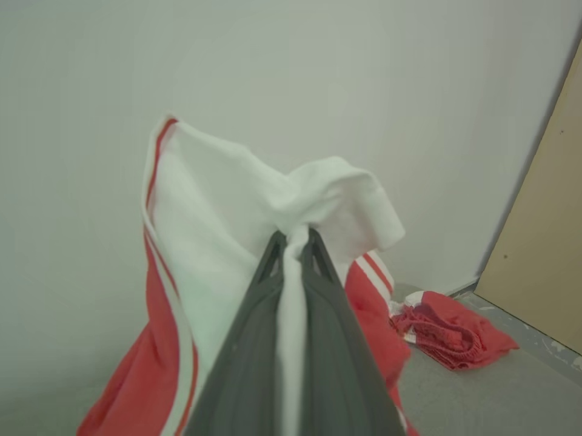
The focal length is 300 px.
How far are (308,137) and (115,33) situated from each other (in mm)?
300

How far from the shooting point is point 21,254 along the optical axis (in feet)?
1.08

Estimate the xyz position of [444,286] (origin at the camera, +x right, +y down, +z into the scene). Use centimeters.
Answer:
(52.3, 23.2, 97.9)

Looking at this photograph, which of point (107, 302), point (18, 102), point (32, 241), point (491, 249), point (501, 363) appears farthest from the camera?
point (491, 249)

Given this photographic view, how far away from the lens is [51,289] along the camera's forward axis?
35.5cm

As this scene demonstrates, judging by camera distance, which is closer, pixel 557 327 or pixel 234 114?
pixel 234 114

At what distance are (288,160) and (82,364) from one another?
17.18 inches

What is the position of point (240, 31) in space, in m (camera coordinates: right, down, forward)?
(-0.067, -0.249, 0.399)

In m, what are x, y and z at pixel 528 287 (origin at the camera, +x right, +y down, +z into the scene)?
(0.811, 0.239, 0.968)

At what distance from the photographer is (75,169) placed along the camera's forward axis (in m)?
0.34

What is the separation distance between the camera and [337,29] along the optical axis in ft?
1.56

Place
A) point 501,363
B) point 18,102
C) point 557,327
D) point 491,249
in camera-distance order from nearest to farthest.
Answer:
point 18,102
point 501,363
point 557,327
point 491,249

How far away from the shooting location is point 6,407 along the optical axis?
13.96 inches

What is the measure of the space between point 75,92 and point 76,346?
0.33 m

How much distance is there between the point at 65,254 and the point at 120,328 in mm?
136

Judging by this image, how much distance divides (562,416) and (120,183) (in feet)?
2.21

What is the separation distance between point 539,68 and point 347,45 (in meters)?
0.68

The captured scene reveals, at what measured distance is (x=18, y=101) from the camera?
29.7 centimetres

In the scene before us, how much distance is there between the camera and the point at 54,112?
317 millimetres

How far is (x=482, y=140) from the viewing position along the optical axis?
81.6 cm

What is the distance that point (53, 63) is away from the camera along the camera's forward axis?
0.31 m

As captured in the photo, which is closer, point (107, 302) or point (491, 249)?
point (107, 302)

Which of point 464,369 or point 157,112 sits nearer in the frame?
point 157,112
